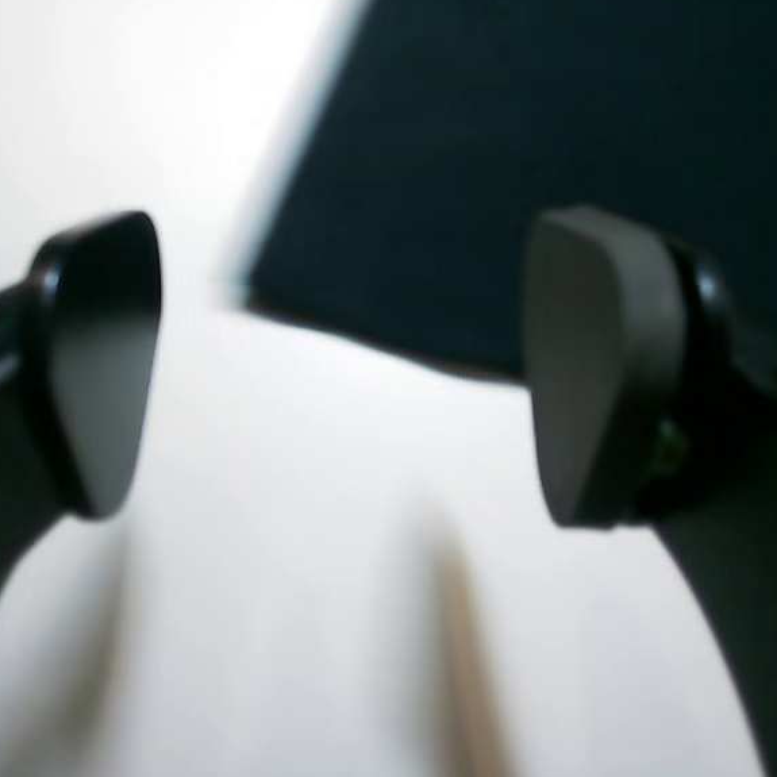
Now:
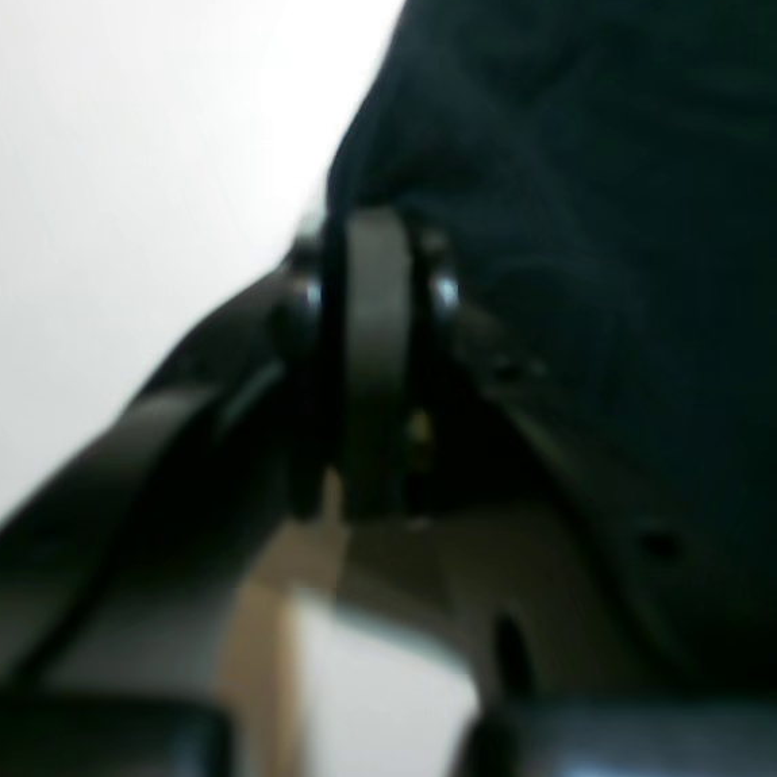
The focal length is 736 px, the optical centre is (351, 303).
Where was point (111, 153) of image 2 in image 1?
[33, 182]
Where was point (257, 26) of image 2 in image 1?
[145, 55]
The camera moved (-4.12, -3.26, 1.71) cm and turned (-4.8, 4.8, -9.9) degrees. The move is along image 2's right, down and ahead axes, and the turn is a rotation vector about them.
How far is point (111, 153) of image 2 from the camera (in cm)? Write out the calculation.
In image 1: (33, 182)
Lens distortion: small
Without the rotation = (33, 182) rotated by (4.8, -4.8, 9.9) degrees = (-17, 49)
Shift in x = -17 - 111 = -128 px
Pixels from centre = -17 - 351 = -368 px
Depth = (focal length × move right - pixels from centre × move ahead) / shift = (736 × (-4.12) - (-368) × 1.71) / (-128) = (-3032.32 - (-629.28)) / (-128) = -2403.04 / (-128) = 18.8 cm
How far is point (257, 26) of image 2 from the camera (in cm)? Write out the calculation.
In image 1: (145, 55)
Lens distortion: small
Without the rotation = (145, 55) rotated by (4.8, -4.8, 9.9) degrees = (123, -63)
Shift in x = 123 - 257 = -134 px
Pixels from centre = 123 - 351 = -228 px
Depth = (focal length × move right - pixels from centre × move ahead) / shift = (736 × (-4.12) - (-228) × 1.71) / (-134) = (-3032.32 - (-389.88)) / (-134) = -2642.44 / (-134) = 19.7 cm
